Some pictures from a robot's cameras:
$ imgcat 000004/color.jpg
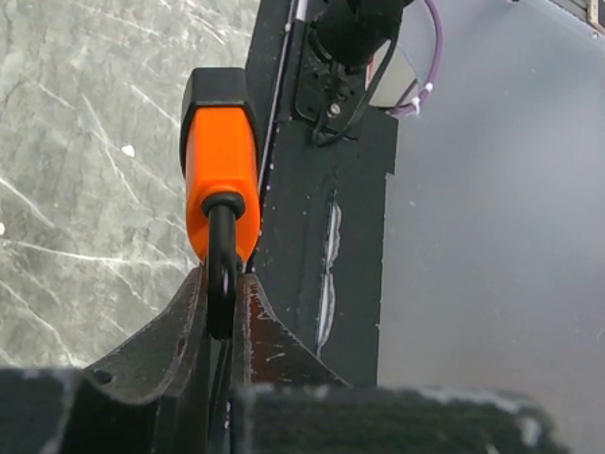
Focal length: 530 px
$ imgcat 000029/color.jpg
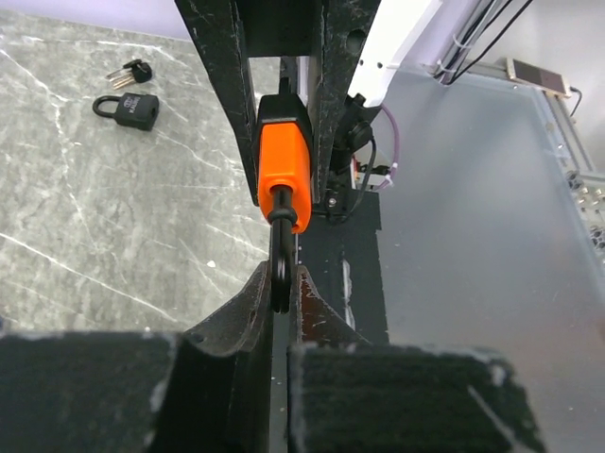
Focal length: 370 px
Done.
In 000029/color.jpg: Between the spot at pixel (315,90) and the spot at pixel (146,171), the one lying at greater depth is the spot at pixel (146,171).
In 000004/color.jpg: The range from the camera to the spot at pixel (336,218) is 44.9 cm.
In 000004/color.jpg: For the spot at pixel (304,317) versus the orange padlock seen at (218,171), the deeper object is the spot at pixel (304,317).
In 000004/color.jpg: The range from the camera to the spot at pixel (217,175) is 12.7 cm.
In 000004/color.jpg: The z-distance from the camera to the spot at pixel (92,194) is 35.7 cm.
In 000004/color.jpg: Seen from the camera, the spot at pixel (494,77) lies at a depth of 64.5 cm.
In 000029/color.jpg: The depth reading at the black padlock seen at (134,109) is 53.2 cm.
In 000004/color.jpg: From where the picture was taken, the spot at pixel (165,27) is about 43.8 cm away.
